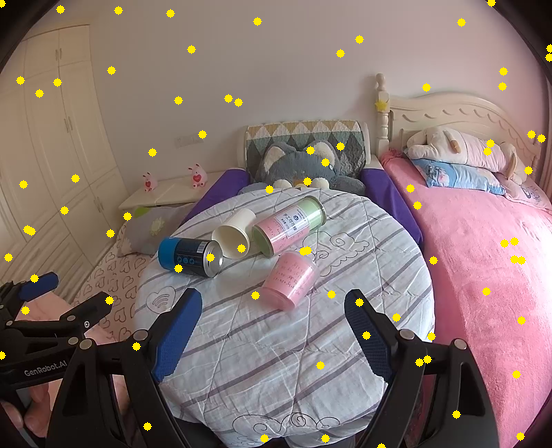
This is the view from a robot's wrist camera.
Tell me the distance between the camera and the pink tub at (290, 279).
Roughly 11.0 inches from the viewpoint.
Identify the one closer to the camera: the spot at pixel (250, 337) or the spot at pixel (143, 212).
The spot at pixel (250, 337).
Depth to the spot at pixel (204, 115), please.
It's roughly 49.5 inches from the lens.
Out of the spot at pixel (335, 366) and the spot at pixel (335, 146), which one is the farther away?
Looks like the spot at pixel (335, 146).
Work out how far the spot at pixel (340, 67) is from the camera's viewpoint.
Approximately 35.2 inches.
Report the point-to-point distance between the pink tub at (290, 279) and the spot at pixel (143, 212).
Around 53.2 inches, point to point.
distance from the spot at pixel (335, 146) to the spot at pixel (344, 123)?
Around 7.1 inches.
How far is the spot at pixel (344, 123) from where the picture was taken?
Maybe 41.1 inches.
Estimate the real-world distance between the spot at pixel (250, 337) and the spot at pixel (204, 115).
I'd say 57.4 inches.
